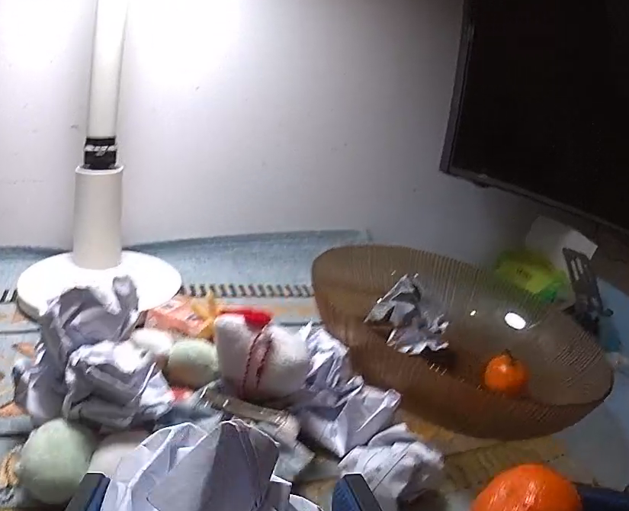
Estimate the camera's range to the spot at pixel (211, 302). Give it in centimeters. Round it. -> 42
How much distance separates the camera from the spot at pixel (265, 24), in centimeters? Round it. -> 49
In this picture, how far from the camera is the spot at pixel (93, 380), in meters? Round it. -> 0.20
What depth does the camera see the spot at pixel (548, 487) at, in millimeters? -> 123
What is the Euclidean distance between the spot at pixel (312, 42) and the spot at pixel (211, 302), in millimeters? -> 330
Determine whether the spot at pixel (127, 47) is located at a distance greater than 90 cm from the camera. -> no
